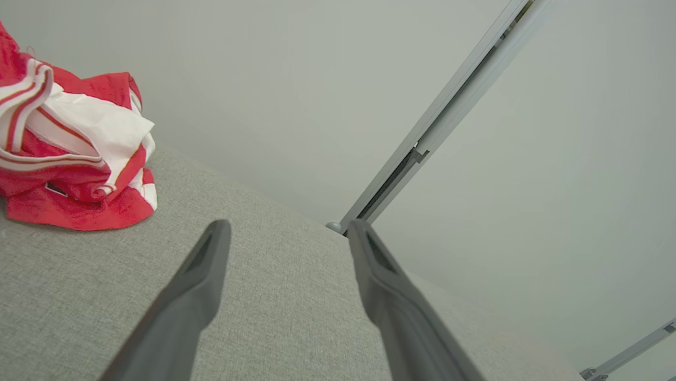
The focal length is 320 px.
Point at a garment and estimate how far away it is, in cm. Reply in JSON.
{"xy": [2, 152], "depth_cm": 18.4}
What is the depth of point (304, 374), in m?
0.248
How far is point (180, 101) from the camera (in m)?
0.665
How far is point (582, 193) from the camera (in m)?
0.756
